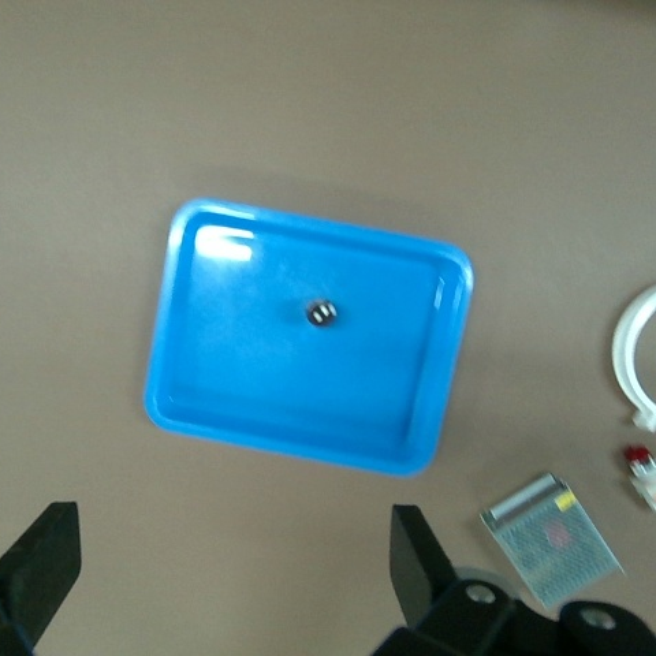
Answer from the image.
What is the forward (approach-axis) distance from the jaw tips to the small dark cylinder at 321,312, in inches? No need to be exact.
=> About 16 in along the axis.
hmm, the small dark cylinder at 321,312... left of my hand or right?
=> The answer is right.
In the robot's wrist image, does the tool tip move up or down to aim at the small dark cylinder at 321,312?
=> It's up.
